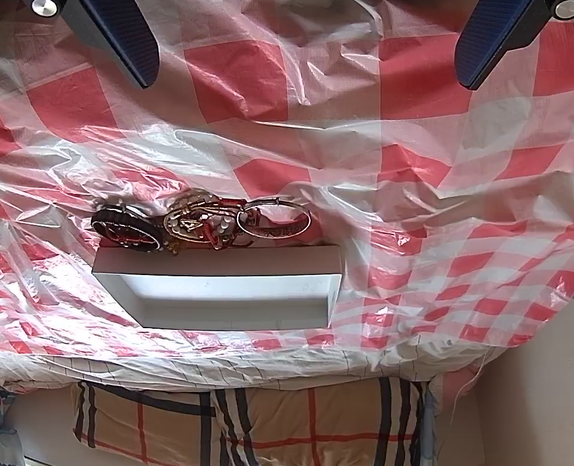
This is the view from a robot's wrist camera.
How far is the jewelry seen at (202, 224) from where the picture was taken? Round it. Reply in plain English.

Maybe 35 centimeters.

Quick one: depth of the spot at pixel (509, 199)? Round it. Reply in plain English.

It's roughly 30 centimeters from the lens.

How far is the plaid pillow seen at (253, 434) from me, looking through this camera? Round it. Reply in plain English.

The depth is 100 centimeters.

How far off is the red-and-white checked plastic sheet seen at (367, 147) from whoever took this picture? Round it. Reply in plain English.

25 centimeters or so.

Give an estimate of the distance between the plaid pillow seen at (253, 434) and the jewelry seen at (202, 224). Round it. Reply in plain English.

About 90 centimeters, straight-line.

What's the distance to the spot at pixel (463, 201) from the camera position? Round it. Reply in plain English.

Depth: 31 centimeters.

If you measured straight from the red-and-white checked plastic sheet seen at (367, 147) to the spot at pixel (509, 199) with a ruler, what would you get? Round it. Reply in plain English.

Looks like 16 centimeters.

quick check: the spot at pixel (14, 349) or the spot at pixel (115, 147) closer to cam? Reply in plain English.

The spot at pixel (115, 147), I think.

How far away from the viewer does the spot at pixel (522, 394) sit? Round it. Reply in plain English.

I'd say 86 centimeters.

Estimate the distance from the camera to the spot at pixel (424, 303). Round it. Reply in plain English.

The camera is 55 centimeters from the spot at pixel (424, 303).

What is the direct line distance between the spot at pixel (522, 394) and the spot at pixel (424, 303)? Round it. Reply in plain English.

Roughly 68 centimeters.

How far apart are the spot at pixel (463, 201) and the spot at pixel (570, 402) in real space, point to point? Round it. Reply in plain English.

It's about 78 centimeters.

